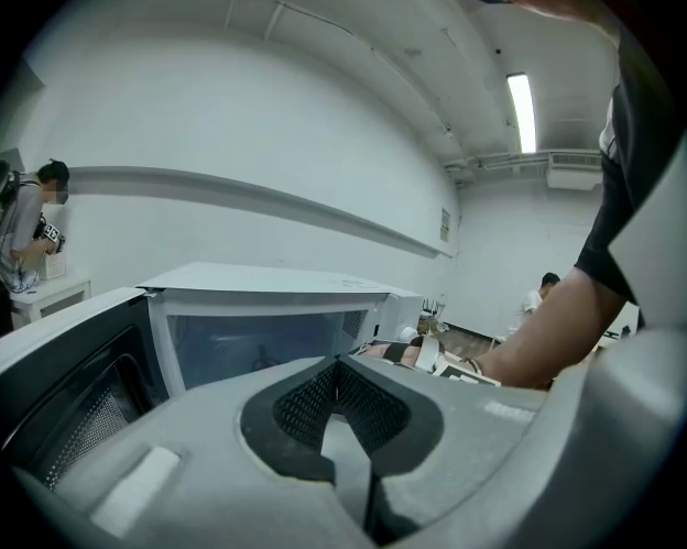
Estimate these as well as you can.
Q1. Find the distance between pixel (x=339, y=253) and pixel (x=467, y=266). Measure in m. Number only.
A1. 2.84

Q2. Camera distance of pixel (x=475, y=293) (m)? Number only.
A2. 2.76

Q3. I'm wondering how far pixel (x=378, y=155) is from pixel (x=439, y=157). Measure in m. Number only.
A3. 1.69

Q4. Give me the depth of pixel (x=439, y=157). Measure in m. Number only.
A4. 2.29

